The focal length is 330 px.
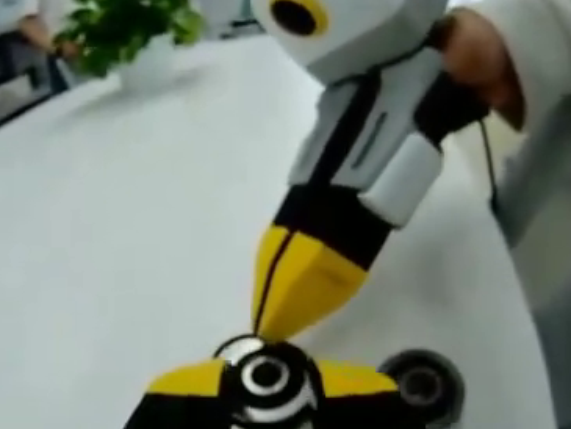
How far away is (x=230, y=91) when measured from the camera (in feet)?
1.919

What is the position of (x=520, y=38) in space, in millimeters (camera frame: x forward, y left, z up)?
(119, -121, 87)

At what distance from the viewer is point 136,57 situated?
2.058 ft

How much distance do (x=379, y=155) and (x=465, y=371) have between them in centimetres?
11.7

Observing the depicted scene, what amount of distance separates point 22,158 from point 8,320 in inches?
16.35

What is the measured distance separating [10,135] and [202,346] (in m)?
0.838

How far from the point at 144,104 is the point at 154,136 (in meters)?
0.230

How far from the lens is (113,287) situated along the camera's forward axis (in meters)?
0.200

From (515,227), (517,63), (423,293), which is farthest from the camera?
(515,227)

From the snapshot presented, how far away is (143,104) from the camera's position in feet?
1.967

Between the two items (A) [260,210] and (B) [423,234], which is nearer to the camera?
(B) [423,234]

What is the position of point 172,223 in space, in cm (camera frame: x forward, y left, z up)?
(25.7, 9.0, -0.7)

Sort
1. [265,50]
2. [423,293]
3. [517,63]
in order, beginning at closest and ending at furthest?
[517,63]
[423,293]
[265,50]

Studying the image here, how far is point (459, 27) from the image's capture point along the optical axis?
0.396 feet

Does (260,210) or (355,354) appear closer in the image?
(355,354)

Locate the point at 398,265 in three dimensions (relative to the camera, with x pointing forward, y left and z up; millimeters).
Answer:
(202, -72, -32)

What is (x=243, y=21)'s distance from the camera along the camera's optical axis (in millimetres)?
1681

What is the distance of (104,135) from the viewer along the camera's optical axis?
467mm

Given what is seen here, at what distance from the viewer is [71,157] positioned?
16.06 inches

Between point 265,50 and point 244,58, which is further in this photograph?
point 265,50

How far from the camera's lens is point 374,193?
0.110m

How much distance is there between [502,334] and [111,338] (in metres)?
0.223

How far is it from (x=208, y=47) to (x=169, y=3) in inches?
32.28
